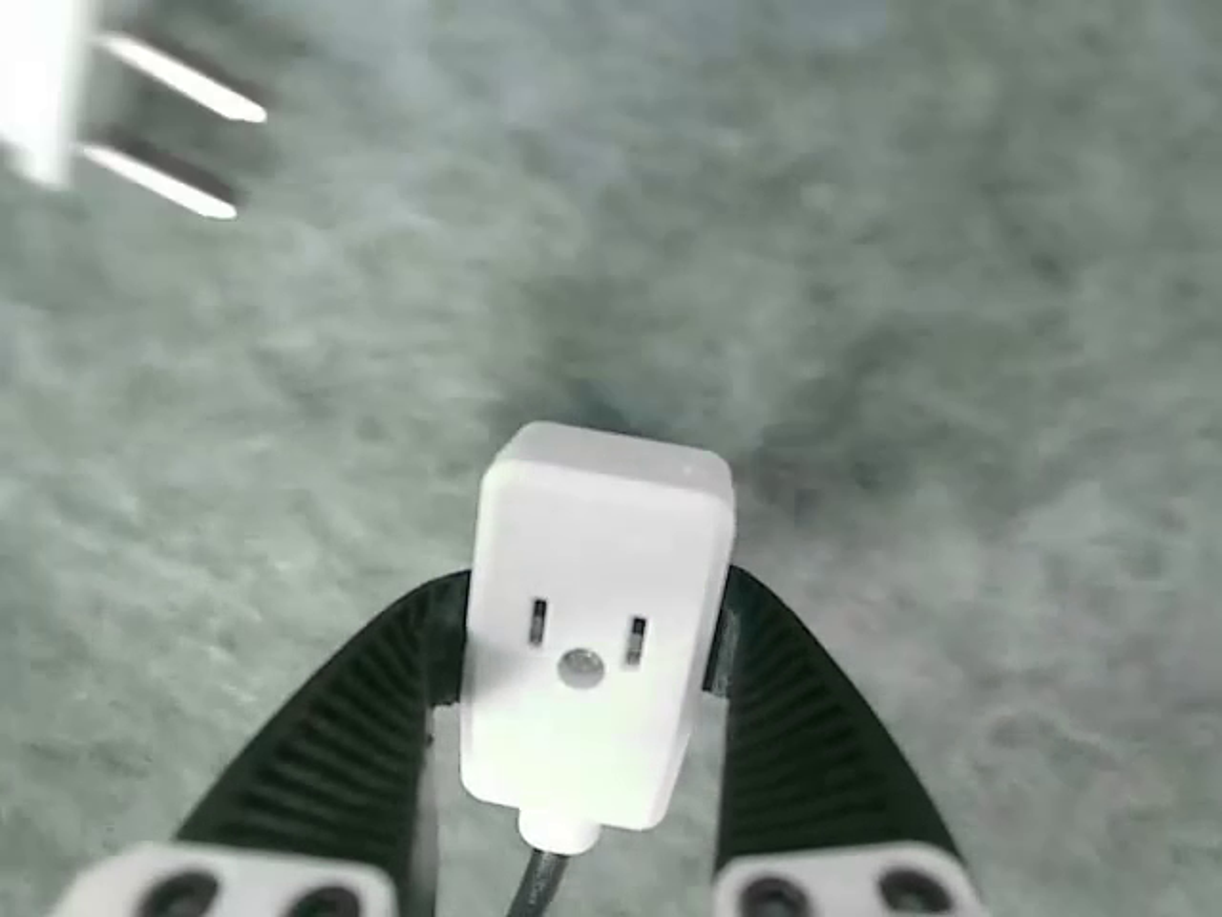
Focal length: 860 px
Input: Determine whether the white outlet socket is narrower than 0.065m. True or false?
Output: True.
